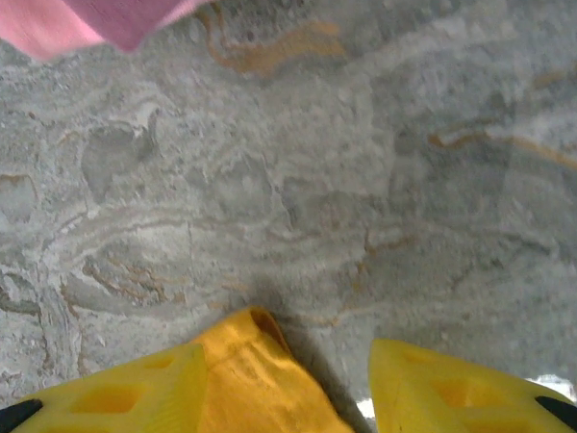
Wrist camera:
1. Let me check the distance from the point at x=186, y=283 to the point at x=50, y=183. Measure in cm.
Best guess: 5.8 centimeters.
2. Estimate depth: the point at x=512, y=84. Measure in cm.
About 7.5 centimeters from the camera.
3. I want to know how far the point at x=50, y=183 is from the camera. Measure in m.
Looks like 0.123 meters.
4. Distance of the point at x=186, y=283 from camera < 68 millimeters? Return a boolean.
False
